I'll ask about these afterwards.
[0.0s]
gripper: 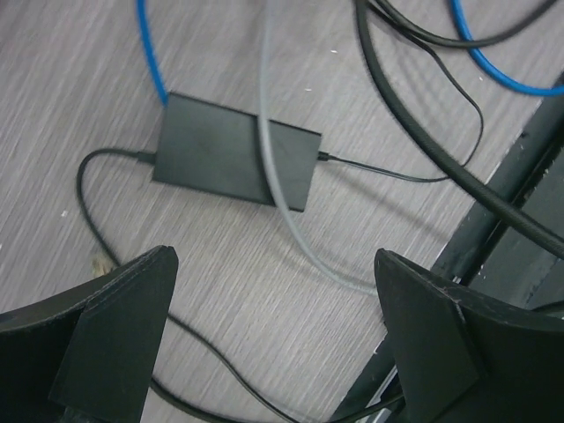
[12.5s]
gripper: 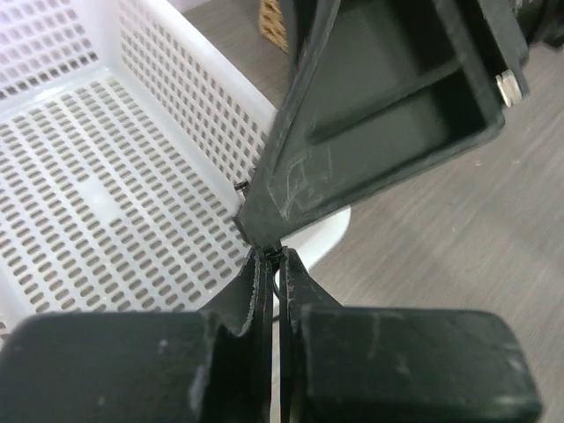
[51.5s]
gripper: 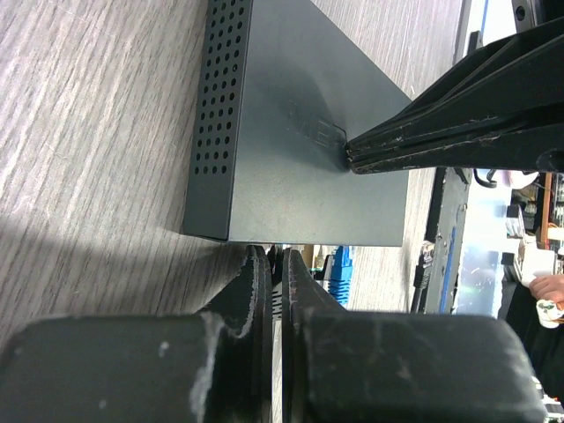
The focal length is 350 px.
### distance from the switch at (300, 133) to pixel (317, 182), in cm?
2.3 centimeters.

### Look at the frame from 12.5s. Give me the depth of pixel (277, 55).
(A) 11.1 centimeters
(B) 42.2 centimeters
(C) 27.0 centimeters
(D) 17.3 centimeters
(B)

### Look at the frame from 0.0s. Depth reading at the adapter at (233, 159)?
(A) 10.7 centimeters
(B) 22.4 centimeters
(B)

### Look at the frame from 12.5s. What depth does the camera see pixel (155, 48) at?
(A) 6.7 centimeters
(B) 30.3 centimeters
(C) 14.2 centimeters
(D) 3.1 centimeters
(B)

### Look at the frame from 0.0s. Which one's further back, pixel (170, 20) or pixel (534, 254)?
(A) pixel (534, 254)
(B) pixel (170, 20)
(A)

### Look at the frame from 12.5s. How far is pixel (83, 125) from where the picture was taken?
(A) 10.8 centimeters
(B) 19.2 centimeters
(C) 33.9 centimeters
(C)

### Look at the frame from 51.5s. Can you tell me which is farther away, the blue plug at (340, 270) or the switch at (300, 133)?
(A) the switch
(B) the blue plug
(B)

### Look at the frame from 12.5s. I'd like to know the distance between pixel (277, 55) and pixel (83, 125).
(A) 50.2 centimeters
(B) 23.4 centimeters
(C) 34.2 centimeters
(B)

